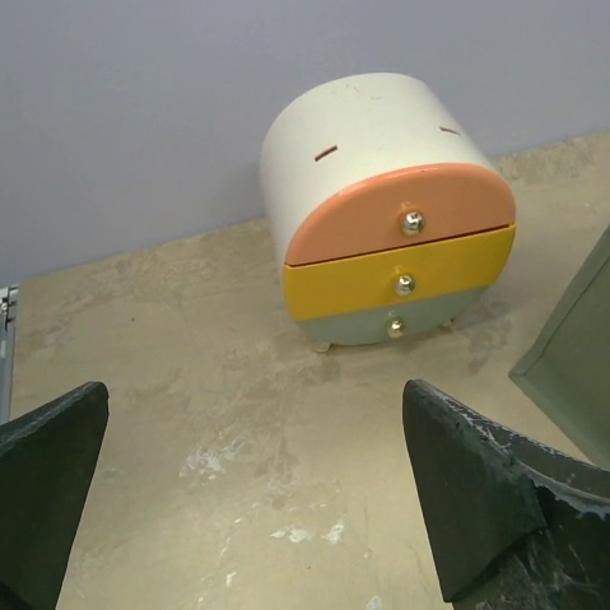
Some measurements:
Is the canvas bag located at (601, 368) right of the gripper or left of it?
right
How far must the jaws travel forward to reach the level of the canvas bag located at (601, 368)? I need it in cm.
roughly 17.1 centimetres
